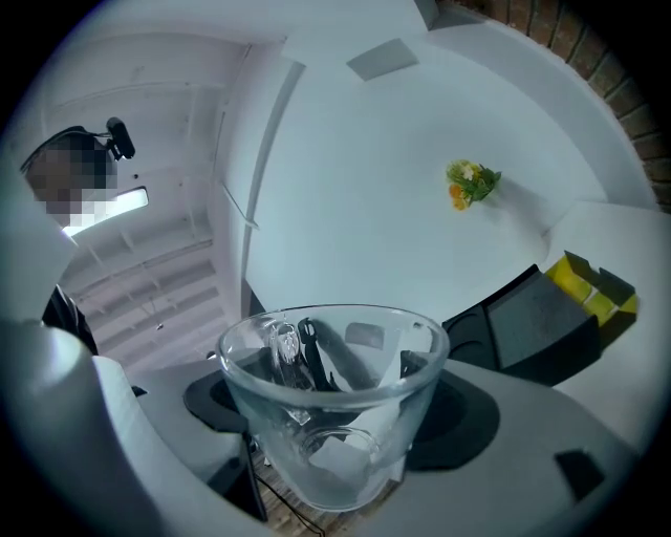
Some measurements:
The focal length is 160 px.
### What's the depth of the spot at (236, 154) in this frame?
About 105.8 cm.

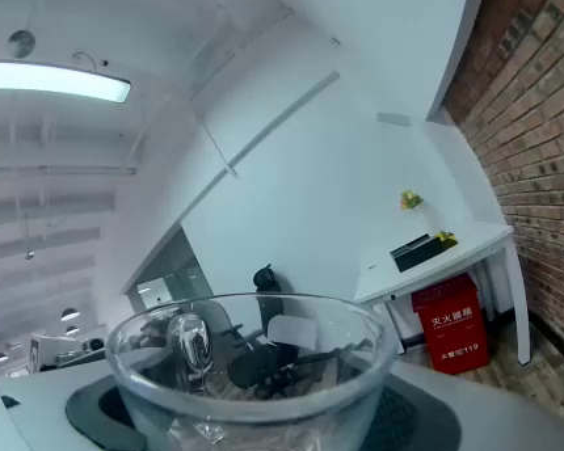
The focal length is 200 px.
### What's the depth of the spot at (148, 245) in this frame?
About 261.1 cm.

